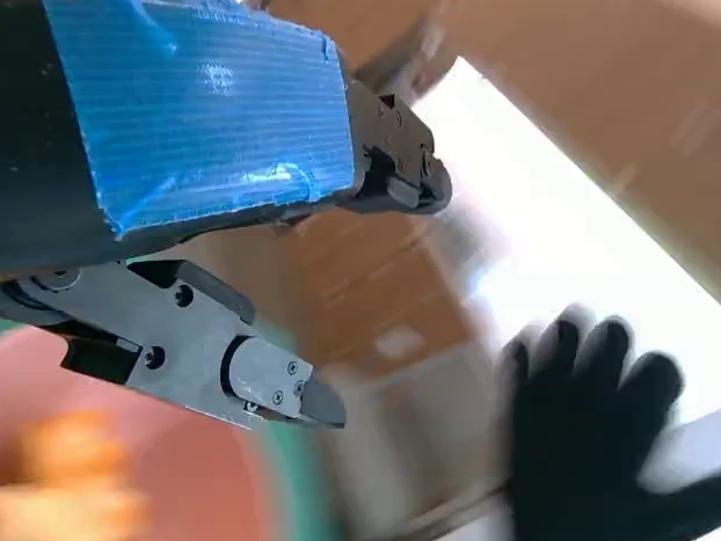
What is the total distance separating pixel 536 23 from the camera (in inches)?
100.44

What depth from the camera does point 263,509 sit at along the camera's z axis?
0.304 meters

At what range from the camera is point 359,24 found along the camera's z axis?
3.080 metres

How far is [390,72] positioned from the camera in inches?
123.87

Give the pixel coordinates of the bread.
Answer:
(62, 470)

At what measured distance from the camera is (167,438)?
1.039 ft

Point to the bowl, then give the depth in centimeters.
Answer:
(167, 483), 31.0 centimeters

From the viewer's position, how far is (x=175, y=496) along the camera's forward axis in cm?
30.8

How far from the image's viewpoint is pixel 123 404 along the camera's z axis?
0.298 m
